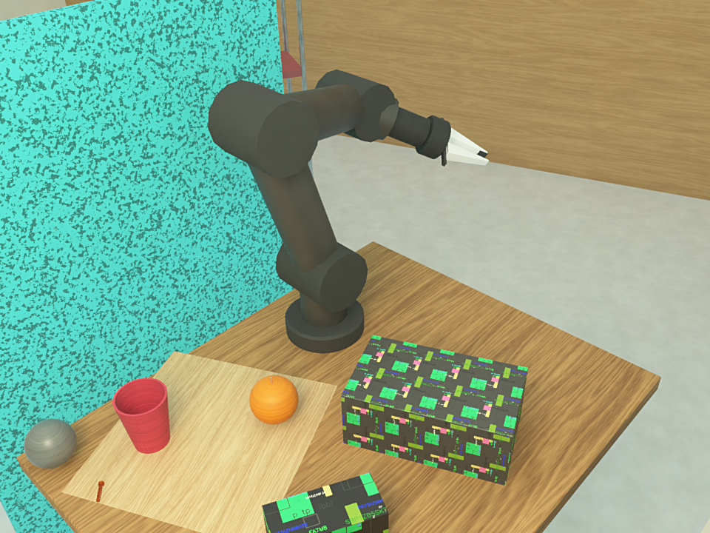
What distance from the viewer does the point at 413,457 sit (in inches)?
36.92

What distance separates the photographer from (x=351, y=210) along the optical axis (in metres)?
2.850

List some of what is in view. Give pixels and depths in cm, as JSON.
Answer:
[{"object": "cup", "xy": [148, 424], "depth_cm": 92.8}, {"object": "ball", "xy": [50, 443], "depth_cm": 91.5}]

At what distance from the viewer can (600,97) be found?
9.234 ft

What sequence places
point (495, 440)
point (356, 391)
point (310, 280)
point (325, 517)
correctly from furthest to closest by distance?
point (310, 280), point (356, 391), point (495, 440), point (325, 517)

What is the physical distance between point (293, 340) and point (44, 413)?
51.9 cm

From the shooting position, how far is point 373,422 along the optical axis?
0.927m

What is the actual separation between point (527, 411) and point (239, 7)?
0.865m

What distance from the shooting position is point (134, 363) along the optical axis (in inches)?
55.11

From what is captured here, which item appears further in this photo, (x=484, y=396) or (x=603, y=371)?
(x=603, y=371)

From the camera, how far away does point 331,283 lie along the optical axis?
1.059 meters

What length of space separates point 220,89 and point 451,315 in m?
0.602

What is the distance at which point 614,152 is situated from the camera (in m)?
2.908

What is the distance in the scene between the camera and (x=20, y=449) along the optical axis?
127.4 cm

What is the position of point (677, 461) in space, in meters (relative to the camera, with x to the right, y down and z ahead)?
(0.816, 0.494, 1.753)

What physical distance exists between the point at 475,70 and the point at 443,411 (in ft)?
7.787

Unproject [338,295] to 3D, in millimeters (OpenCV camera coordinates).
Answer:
(-26, 46, 1082)

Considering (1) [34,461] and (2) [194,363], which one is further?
(2) [194,363]
